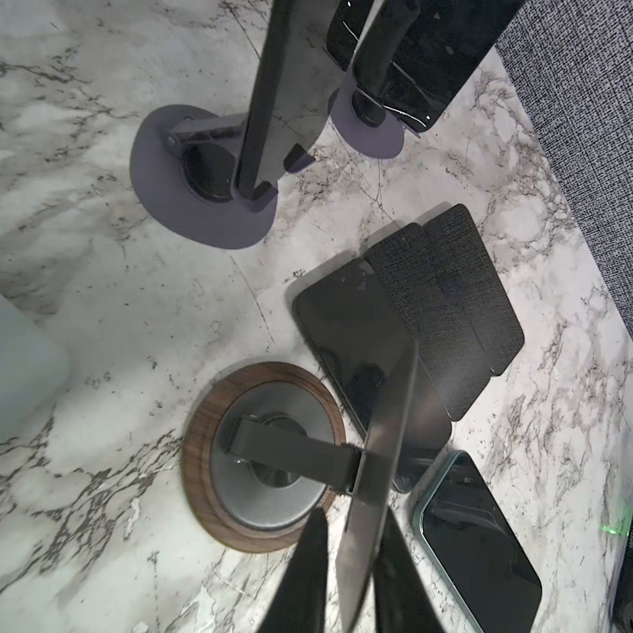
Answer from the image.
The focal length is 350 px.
For someone facing the lens head-on, which arm, right or left, would have to reach across their body to touch the phone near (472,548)?
right

Coming at the phone from the side nearest the gripper: is that from the left or right in the image?
left

Which direction, right or left, would a camera pan that heads away from the black stand near (188,143)?
right

